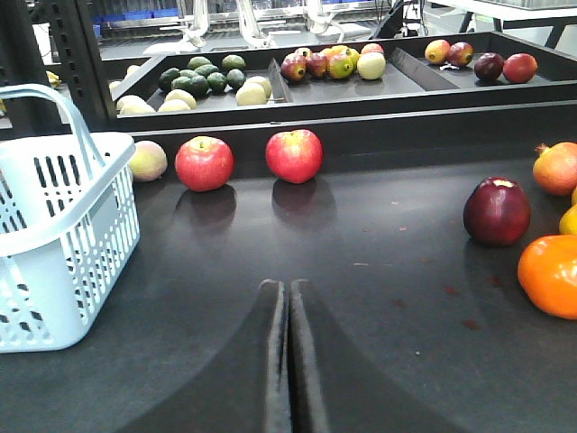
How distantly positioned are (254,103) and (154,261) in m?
0.585

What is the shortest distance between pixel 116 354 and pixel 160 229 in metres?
0.246

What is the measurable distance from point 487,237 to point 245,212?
1.150ft

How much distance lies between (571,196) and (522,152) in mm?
193

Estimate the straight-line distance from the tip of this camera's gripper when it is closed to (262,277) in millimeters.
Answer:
440

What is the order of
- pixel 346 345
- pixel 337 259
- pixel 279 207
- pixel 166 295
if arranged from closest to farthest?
pixel 346 345 < pixel 166 295 < pixel 337 259 < pixel 279 207

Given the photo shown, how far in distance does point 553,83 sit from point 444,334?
748mm

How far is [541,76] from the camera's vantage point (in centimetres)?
123.7

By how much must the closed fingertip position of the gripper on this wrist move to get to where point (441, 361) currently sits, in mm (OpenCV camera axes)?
(146, 119, 301)

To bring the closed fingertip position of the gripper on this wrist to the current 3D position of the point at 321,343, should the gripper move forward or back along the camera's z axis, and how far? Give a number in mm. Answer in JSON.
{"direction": "back", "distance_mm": 35}

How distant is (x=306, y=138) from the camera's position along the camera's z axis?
2.499 feet

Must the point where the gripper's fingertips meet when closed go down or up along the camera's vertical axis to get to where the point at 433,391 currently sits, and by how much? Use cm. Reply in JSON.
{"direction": "down", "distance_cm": 13.6}

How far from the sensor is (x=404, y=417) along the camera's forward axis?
0.203ft

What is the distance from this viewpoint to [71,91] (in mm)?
850

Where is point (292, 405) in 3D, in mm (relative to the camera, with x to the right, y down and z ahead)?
(2, 52, 115)

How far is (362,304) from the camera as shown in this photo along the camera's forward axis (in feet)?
1.634

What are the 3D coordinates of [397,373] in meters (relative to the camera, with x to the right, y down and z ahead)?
(0.102, 0.157, 0.414)

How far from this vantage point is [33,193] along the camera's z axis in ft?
2.086

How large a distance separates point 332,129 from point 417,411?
817 mm

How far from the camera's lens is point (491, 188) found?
21.54 inches

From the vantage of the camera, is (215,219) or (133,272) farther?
(215,219)

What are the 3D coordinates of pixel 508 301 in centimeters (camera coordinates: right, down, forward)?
(24.1, 10.7, 48.5)

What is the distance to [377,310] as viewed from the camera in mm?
487

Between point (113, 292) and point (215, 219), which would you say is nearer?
point (113, 292)

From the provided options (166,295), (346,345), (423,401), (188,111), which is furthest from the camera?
(188,111)

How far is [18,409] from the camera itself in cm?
40.8
